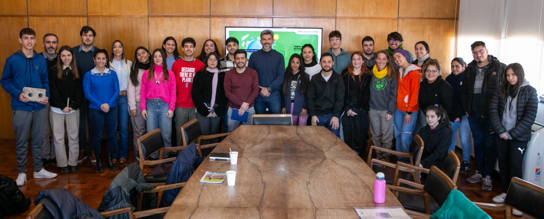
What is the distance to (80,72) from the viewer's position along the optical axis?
477 cm

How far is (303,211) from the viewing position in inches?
74.2

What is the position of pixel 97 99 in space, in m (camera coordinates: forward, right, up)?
(4.71, -2.11, 0.12)

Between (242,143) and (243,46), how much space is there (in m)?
3.43

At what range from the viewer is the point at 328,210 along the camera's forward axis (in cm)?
190

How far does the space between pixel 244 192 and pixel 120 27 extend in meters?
5.31

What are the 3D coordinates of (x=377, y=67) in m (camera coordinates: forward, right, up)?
(4.89, 1.32, 0.52)

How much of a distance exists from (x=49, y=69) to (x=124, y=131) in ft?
3.73

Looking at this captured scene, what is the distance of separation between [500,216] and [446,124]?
95 centimetres

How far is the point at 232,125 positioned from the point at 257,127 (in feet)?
3.16

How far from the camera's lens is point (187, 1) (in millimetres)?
6496

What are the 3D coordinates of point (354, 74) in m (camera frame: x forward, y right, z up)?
(5.01, 1.06, 0.45)

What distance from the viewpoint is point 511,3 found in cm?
472

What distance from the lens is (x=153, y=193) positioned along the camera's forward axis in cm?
268

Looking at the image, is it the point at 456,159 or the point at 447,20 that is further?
the point at 447,20

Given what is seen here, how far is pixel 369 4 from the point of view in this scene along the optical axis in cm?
646

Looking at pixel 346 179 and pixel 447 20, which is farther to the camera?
pixel 447 20

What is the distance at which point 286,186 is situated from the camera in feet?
7.30

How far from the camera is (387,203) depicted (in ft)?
6.57

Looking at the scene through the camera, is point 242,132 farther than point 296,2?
No

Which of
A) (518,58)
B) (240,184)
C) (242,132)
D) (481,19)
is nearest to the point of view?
(240,184)

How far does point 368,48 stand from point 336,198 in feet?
12.6

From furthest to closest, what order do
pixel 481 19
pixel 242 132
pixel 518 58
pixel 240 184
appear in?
pixel 481 19 → pixel 518 58 → pixel 242 132 → pixel 240 184
